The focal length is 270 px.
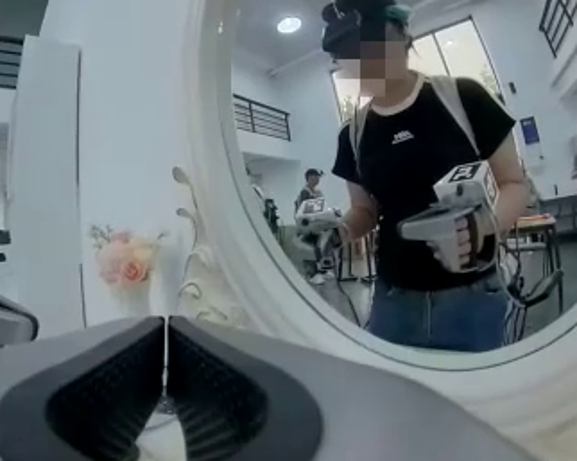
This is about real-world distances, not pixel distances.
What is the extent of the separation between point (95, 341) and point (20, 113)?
1.102m

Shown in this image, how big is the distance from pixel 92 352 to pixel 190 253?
313 mm

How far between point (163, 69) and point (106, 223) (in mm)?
455

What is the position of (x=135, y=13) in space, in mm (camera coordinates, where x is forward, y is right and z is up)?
(458, -326, 532)

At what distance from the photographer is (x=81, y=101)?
0.745 meters

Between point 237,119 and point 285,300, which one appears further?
point 237,119

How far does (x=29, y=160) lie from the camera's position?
2.082 feet

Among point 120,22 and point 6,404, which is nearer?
point 6,404

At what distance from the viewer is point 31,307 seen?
662 millimetres

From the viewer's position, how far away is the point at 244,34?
0.331 metres

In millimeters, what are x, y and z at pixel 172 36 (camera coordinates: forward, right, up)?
(375, -177, 342)

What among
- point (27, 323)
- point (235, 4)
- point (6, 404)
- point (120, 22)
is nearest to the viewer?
point (6, 404)

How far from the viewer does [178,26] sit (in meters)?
0.363

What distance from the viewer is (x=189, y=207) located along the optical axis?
0.359 m

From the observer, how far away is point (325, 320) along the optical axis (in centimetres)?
29.9

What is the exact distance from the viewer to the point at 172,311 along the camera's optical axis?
443 millimetres

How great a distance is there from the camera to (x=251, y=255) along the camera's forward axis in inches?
12.37

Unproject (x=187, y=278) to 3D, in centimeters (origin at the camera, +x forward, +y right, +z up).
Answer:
(38.1, -14.2, -7.5)

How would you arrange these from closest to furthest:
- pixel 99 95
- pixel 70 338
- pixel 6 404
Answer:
pixel 6 404
pixel 70 338
pixel 99 95

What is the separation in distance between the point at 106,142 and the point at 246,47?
0.518m

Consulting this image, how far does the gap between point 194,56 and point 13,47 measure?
4097 millimetres

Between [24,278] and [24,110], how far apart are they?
64.4 cm

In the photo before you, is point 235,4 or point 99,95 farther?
point 99,95
